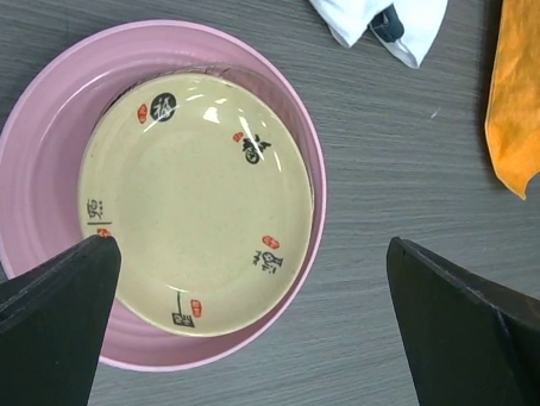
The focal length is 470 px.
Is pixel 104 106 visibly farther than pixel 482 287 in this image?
Yes

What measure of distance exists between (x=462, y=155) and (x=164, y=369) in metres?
0.326

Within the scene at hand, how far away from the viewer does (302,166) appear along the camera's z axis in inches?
12.33

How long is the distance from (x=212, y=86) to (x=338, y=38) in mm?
121

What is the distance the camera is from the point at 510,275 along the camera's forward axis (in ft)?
1.585

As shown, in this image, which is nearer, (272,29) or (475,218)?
(272,29)

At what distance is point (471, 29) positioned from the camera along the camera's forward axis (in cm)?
43.8

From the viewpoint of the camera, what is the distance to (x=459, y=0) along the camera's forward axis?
42.7 cm

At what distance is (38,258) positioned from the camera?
23.6 cm

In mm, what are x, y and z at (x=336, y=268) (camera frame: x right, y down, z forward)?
(50, 50, 360)

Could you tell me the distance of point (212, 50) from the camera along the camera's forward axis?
276 mm

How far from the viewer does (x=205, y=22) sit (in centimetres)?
29.6

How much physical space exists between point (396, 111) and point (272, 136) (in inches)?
5.38

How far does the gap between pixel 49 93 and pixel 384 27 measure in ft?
0.800

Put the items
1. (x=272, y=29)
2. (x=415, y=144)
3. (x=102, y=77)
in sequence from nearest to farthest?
1. (x=102, y=77)
2. (x=272, y=29)
3. (x=415, y=144)

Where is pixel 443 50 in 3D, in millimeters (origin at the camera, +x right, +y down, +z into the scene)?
(156, -137, 418)

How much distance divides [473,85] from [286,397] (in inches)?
12.90

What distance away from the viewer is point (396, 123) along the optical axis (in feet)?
1.280

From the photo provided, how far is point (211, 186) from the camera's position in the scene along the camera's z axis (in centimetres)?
29.1

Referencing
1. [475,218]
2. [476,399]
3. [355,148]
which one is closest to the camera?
[476,399]

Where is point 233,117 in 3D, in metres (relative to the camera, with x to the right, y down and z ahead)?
(-0.023, -0.054, 0.294)

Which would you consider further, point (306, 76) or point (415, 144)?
point (415, 144)
